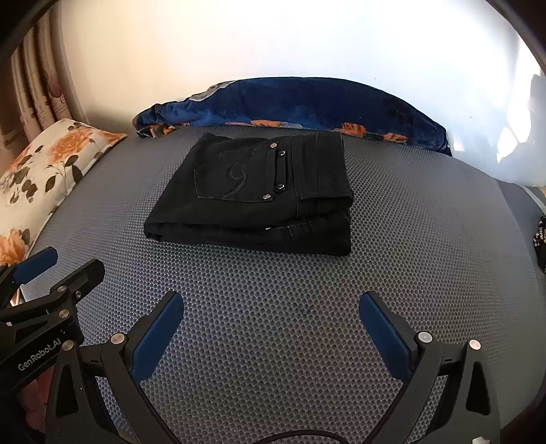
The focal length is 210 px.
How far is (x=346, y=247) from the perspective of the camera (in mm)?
216

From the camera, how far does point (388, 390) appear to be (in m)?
0.13

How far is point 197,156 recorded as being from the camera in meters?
0.31

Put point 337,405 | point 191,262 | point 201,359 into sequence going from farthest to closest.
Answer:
point 191,262 > point 201,359 > point 337,405

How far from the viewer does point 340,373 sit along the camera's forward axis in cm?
14.7

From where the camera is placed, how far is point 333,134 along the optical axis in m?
0.27

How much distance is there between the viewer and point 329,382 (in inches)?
5.64

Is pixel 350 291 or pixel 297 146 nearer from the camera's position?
pixel 350 291

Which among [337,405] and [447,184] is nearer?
[337,405]

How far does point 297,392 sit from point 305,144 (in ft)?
0.98

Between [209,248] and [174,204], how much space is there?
0.264ft

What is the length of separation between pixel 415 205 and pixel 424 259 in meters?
0.10

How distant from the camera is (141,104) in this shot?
51.6 centimetres

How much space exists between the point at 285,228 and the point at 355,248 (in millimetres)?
85

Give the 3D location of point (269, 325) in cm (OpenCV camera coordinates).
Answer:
(-0.2, 8.5, 17.9)

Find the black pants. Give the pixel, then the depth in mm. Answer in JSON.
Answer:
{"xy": [259, 194], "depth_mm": 254}

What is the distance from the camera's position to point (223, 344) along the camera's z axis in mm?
169

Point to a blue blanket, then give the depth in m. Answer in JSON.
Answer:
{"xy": [306, 102], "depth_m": 0.363}

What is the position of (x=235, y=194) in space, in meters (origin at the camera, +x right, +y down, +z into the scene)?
(-0.046, -0.047, 0.259)
